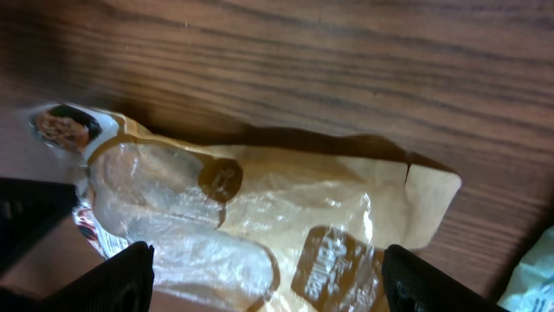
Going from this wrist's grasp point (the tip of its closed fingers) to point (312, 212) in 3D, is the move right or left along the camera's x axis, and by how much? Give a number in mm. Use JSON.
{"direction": "right", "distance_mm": 20}

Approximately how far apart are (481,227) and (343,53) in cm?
11.0

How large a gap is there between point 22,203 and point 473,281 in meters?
0.244

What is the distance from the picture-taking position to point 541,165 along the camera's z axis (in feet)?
0.386

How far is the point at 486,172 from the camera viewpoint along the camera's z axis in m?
0.126

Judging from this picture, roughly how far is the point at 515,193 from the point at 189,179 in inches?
6.29

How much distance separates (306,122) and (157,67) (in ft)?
0.275

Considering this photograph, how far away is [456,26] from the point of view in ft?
0.340

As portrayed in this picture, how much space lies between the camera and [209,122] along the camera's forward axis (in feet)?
0.510

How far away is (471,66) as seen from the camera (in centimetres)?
10.8

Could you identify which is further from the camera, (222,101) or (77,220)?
(77,220)

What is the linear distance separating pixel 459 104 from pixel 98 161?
0.185 m

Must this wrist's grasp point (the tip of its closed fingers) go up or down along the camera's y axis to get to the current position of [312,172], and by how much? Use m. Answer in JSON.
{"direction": "up", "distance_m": 0.026}

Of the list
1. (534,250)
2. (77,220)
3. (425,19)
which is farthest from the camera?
(77,220)

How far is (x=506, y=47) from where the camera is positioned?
0.102 meters

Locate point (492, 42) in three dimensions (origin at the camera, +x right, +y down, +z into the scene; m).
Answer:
(0.081, -0.042, 0.103)

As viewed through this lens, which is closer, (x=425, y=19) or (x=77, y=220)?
(x=425, y=19)

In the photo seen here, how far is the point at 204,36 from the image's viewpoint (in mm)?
133

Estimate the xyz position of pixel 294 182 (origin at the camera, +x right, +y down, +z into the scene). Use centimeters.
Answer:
(1.0, 1.4, 14.3)

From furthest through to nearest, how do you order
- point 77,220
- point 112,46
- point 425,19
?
point 77,220, point 112,46, point 425,19

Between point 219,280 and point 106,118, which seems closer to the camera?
point 106,118

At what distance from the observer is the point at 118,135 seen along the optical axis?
0.505ft

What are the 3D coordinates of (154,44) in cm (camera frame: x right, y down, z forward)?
(-6.1, -5.6, 14.2)

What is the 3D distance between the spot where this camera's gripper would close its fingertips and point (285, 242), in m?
0.071

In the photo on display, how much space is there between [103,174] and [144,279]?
100 millimetres

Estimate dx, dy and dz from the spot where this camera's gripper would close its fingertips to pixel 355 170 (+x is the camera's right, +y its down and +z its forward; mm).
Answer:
(41, -27, 45)

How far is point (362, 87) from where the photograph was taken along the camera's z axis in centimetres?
12.3
